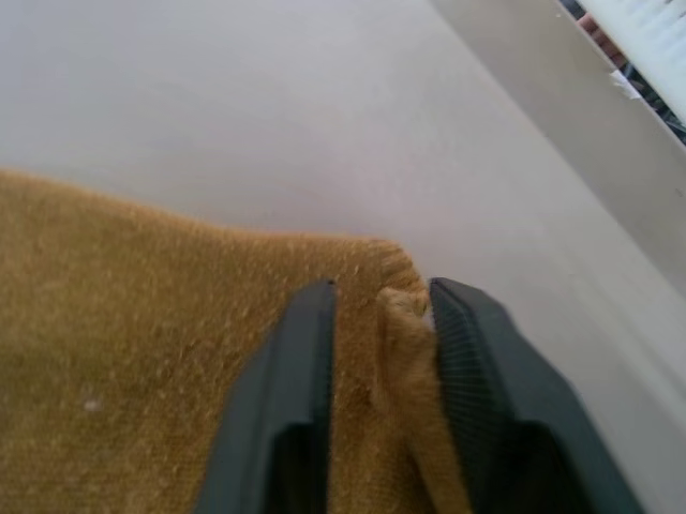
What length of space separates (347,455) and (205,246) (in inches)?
2.17

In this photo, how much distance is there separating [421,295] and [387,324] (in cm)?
1.4

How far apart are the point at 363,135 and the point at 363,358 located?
0.10 meters

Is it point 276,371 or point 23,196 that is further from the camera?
point 23,196

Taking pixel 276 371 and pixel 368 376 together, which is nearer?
pixel 276 371

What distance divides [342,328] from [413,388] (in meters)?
0.02

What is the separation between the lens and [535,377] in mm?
64

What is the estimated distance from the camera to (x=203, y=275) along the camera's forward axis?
94mm

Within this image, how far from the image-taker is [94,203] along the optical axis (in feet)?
0.31

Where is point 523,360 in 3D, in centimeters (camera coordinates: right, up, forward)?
(2.8, -1.6, 6.6)

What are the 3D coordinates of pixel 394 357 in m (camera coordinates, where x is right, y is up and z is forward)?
(0.011, -0.021, 0.092)

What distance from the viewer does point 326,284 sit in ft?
0.28

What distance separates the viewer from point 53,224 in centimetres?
8.8

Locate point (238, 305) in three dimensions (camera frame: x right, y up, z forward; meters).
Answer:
(-0.023, -0.010, 0.094)

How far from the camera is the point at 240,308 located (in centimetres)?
9.3

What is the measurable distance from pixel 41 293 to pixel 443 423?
0.268 feet

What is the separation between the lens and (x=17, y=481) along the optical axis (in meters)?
0.08

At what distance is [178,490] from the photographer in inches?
3.01

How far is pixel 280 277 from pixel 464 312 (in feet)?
0.14

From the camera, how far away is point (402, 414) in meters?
0.09
